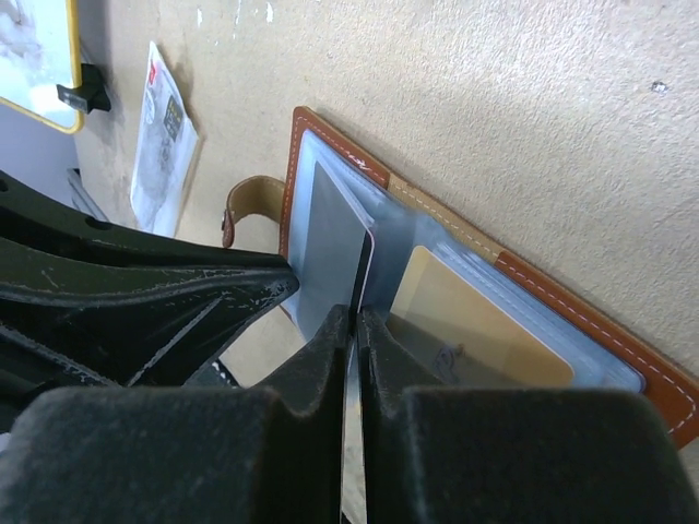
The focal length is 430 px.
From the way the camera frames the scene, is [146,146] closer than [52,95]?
Yes

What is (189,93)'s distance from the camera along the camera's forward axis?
25.6cm

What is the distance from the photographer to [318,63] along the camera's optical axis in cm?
16.3

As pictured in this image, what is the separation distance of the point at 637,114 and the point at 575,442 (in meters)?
0.086

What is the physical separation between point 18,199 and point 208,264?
6.5 cm

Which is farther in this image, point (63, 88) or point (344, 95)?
point (63, 88)

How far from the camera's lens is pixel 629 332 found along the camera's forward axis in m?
0.100

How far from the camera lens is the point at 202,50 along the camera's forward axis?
0.762 feet

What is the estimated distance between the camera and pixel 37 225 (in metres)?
0.141

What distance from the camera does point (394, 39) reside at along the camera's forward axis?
0.134 metres

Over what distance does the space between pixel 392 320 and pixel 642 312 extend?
2.76 inches

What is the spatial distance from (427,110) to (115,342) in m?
0.136

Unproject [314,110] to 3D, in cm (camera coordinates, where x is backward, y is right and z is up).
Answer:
(-17.2, -1.7, 6.3)

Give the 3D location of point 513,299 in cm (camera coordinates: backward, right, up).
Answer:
(-11.2, 4.1, -0.8)

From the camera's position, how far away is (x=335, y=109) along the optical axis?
0.532ft

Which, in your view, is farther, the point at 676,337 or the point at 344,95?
the point at 344,95

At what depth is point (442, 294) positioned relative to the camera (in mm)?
125

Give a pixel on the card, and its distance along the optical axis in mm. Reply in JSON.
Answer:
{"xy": [333, 241], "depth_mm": 158}
